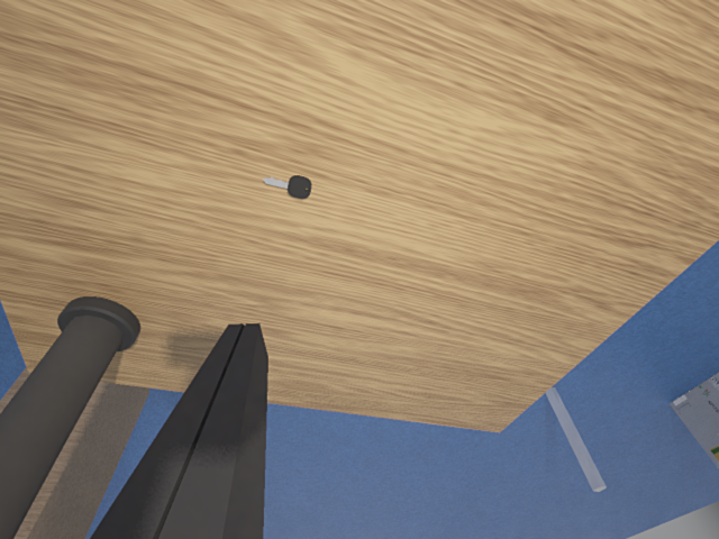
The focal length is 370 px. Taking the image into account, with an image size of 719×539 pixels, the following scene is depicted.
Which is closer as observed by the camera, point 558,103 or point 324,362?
point 558,103

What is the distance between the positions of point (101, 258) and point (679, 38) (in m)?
0.602

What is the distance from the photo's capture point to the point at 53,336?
49.9 cm

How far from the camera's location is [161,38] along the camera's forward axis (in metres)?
0.289

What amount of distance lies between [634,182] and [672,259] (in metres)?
0.149

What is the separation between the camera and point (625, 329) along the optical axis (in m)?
1.764

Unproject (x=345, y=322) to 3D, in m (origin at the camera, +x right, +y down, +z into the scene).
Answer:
(-0.020, 0.074, 0.509)

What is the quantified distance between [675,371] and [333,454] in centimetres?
208.6

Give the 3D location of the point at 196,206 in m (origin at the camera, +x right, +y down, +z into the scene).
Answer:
(-0.171, -0.066, 0.384)

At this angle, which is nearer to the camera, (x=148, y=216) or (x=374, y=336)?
(x=148, y=216)

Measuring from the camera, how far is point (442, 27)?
29.3 cm

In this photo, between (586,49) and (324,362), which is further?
(324,362)

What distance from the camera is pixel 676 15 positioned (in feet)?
0.966

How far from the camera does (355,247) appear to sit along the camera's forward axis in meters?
0.427

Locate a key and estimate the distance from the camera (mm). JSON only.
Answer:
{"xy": [293, 185], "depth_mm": 370}

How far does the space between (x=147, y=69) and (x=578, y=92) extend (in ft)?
1.219

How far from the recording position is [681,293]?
63.85 inches

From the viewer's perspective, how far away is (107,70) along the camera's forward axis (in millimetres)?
301
